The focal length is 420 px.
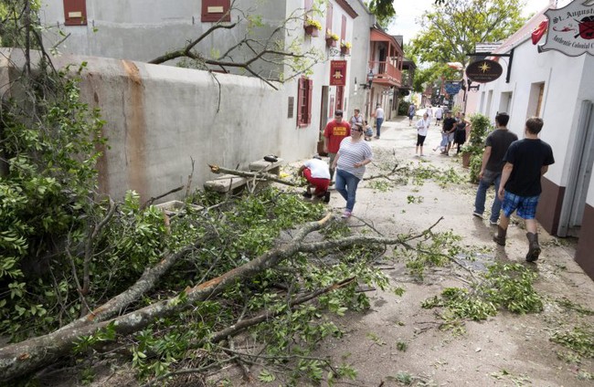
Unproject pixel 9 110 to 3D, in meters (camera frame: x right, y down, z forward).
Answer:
(-2.52, -0.73, 3.72)

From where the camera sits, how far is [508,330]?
3.80 meters

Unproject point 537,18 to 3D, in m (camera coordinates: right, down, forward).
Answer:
(5.57, -4.05, 9.82)

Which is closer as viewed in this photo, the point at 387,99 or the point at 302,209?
the point at 302,209

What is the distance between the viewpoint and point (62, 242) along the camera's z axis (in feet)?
13.5

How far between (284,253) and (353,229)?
2.53 metres

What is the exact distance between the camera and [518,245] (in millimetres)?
6055

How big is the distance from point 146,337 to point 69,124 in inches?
88.3

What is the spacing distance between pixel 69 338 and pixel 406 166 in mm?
11128

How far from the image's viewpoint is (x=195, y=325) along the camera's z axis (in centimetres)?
327

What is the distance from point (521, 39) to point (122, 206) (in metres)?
9.86

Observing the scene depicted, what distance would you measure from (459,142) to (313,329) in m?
13.4

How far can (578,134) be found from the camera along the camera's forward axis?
6.15 meters

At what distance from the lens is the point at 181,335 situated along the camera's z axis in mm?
3195

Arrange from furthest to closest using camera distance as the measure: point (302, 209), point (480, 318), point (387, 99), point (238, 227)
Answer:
1. point (387, 99)
2. point (302, 209)
3. point (238, 227)
4. point (480, 318)

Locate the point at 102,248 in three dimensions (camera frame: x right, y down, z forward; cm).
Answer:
(-193, 55, 421)

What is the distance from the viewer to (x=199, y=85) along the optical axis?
22.4 feet

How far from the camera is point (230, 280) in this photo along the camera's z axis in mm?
3682

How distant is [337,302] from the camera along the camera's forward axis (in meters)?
3.53

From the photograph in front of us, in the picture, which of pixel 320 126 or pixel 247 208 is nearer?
pixel 247 208

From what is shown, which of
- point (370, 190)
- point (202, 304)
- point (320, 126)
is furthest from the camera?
point (320, 126)

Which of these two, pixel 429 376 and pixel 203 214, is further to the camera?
pixel 203 214

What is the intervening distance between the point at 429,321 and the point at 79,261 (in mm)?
3292
